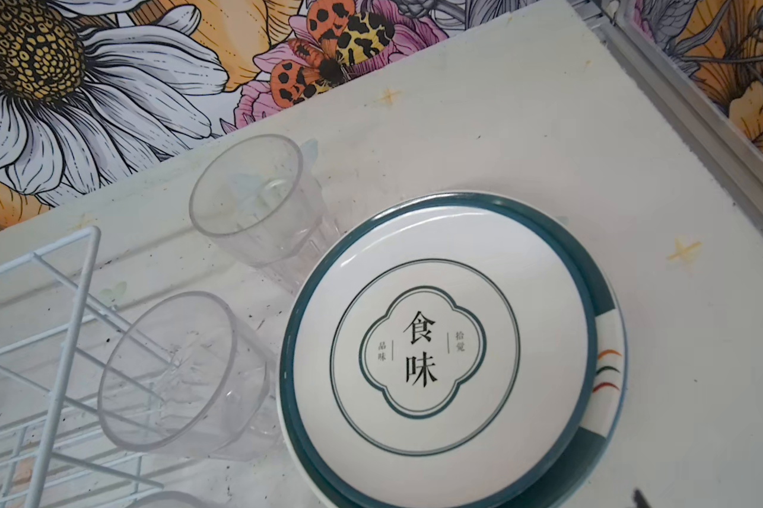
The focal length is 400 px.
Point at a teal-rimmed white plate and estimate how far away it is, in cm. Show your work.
Location: (445, 451)
Opposite edges: (282, 359), (624, 378)
Span in pixels = sqrt((624 - 282)^2 + (378 - 359)^2) = 343 px
Real span ≈ 19.4 cm
Depth = focal length * real span / span in pixels = 400 * 19.4 / 343 = 22.6 cm
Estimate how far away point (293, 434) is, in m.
0.228
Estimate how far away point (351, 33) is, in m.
0.430
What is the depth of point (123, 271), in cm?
40.0
